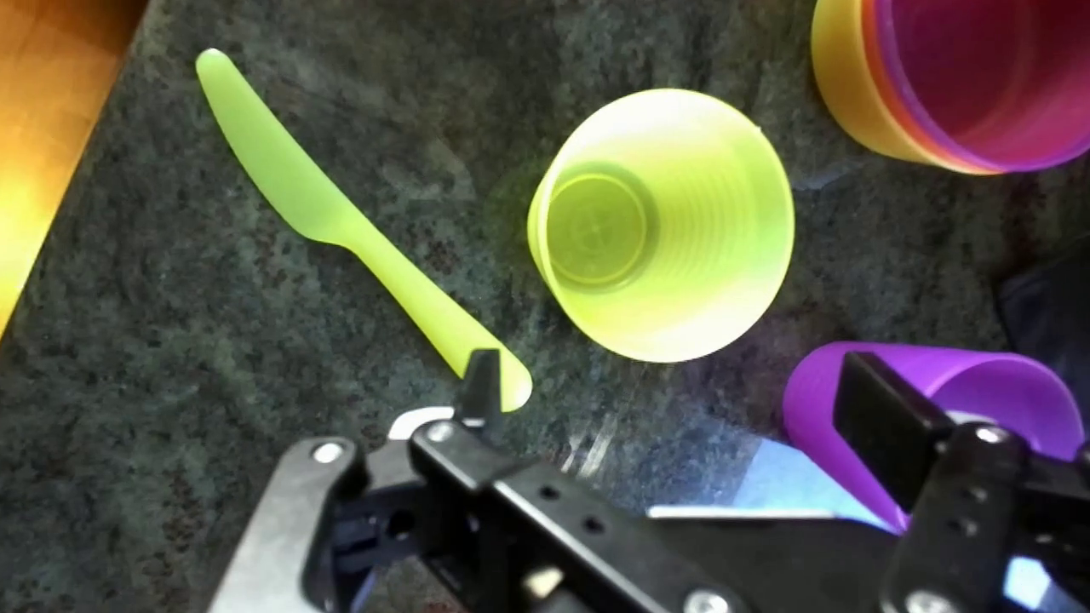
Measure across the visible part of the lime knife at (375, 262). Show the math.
True size ≈ 16.8 cm
Edges: (198, 78), (515, 408)
Size in pixels = √((515 − 198)² + (408 − 78)²) = 458 px
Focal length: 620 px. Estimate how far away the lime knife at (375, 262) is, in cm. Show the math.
Distance from the camera = focal length × true size / size in pixels = 620 × 16.8 / 458 = 22.7 cm
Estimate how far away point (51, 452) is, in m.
0.228
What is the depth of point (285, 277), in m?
0.236
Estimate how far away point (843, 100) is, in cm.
24.8
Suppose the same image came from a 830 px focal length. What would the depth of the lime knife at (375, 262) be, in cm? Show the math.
Distance from the camera = focal length × true size / size in pixels = 830 × 16.8 / 458 = 30.4 cm
